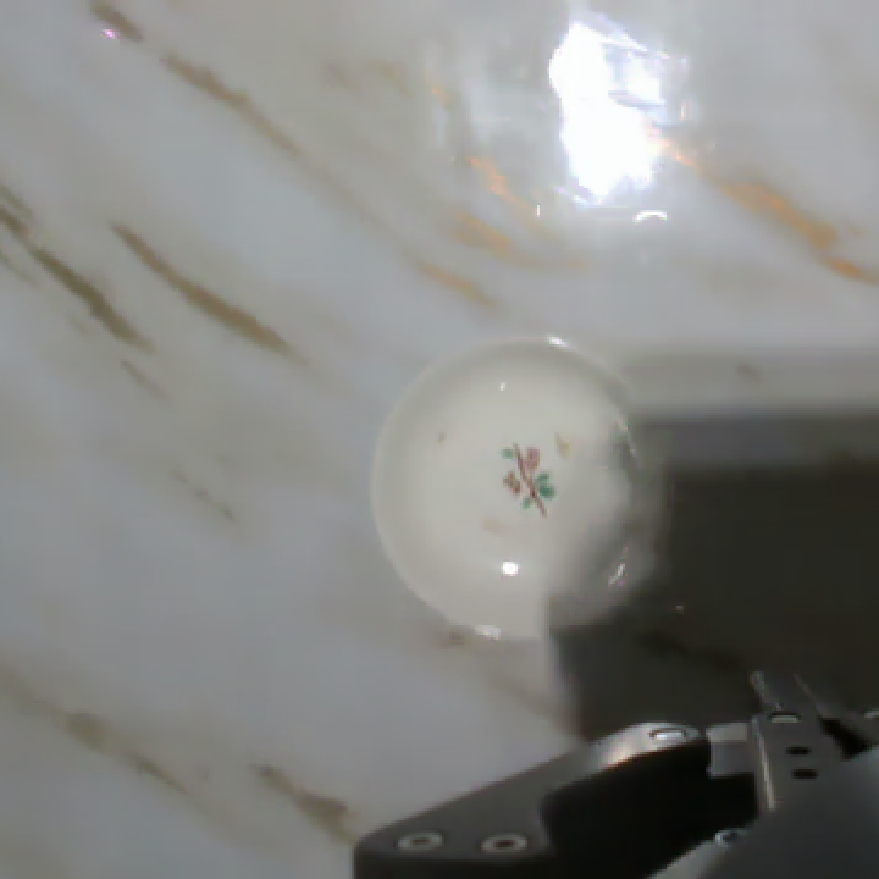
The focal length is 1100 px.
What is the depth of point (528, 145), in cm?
37.2
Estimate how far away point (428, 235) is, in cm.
37.7
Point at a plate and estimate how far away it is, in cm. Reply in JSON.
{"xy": [504, 467], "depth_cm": 38.7}
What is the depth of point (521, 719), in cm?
40.1
